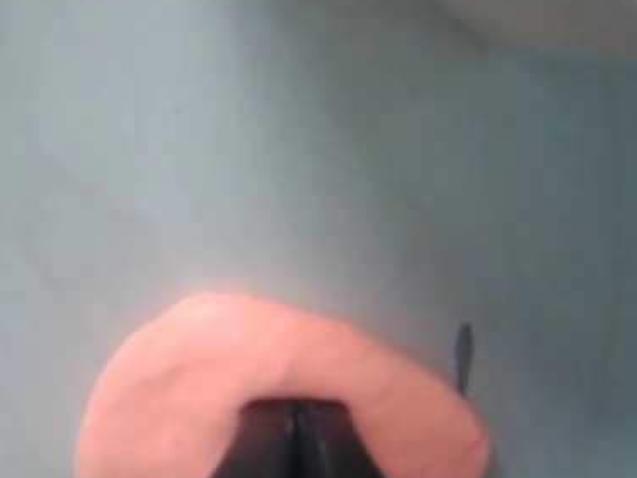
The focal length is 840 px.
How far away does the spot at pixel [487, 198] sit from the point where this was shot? Roughly 11 centimetres.
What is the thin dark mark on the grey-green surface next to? The orange-pink object.
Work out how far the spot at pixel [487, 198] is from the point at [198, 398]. Roughly 5 centimetres.
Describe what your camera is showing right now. A blurry close-up shows a rounded orange-pink object with a dark shape at the bottom edge, against a plain grey-green surface with a small dark mark and part of a pale object at the top right.
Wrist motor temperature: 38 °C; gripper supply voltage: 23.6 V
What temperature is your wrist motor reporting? My wrist motor is reporting 38 °C.
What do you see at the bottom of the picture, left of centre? It is a smooth, rounded, orange-pink object that I can't identify for certain, with a dark shape in front of it.
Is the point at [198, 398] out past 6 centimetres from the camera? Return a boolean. True
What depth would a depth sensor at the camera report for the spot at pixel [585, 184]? Roughly 11 centimetres.
